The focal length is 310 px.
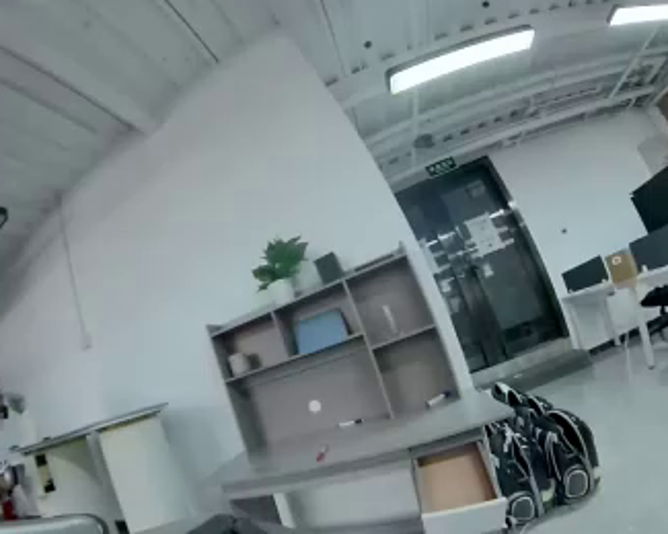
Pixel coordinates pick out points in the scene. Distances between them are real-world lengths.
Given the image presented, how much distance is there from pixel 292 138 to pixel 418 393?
4.182 feet

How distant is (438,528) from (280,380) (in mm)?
871

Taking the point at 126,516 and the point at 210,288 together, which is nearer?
the point at 126,516

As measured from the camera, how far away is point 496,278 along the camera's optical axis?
3719 millimetres

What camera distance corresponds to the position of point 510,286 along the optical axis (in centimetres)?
365.8

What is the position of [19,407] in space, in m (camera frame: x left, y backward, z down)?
(1.550, -0.914, 0.629)

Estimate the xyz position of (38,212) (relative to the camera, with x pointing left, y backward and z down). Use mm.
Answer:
(2331, -1866, -628)

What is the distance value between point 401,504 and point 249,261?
125.0 centimetres

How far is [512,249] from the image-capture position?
12.277 ft

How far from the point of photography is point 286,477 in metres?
0.79

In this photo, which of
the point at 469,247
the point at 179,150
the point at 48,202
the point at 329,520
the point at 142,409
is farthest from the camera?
the point at 469,247

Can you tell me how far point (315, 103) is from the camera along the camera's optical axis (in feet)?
5.14

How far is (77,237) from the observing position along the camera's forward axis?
1.74m

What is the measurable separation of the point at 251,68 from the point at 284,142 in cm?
60.6

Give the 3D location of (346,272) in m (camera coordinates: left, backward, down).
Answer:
(-0.048, -1.249, 0.019)

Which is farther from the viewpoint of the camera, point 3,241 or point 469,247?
point 469,247

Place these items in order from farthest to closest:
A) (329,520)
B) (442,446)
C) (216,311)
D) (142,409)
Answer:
1. (216,311)
2. (329,520)
3. (142,409)
4. (442,446)

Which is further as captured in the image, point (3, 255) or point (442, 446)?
point (3, 255)

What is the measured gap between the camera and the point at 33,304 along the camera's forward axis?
1.72 meters

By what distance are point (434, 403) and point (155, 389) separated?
1367mm

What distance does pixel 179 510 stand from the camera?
92.7 centimetres

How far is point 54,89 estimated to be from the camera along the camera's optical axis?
4.377 ft

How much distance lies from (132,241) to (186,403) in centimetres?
102.5
